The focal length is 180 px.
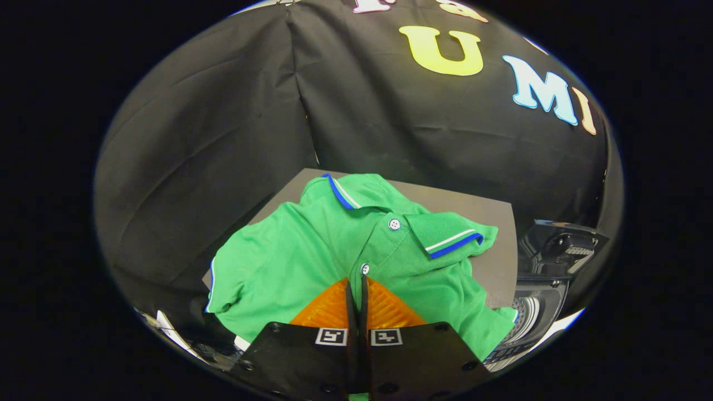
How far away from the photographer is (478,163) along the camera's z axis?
64.0 cm

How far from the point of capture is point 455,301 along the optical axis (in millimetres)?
119

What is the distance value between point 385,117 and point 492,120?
44.9 cm

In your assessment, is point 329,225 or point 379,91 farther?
point 379,91

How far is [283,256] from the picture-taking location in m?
0.187

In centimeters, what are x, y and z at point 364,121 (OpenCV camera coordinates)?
(1.1, -42.7, 70.2)

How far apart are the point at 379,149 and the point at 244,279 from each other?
777 mm

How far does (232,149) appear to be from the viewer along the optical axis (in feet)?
1.730

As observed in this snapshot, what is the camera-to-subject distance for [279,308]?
0.467 ft

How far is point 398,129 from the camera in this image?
69.6 centimetres

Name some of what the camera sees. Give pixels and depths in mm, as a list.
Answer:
- square black-and-white marker (331, 336): 60 mm
- dark table (493, 223): 206 mm

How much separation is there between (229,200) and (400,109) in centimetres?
81.4

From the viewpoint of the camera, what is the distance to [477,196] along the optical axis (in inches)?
9.80

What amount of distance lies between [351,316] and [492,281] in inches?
6.61

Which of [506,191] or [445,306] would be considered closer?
[445,306]

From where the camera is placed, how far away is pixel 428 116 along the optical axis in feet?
1.994

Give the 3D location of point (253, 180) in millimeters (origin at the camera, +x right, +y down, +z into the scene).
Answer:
(-441, -132, 647)

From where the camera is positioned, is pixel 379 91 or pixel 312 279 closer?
pixel 312 279
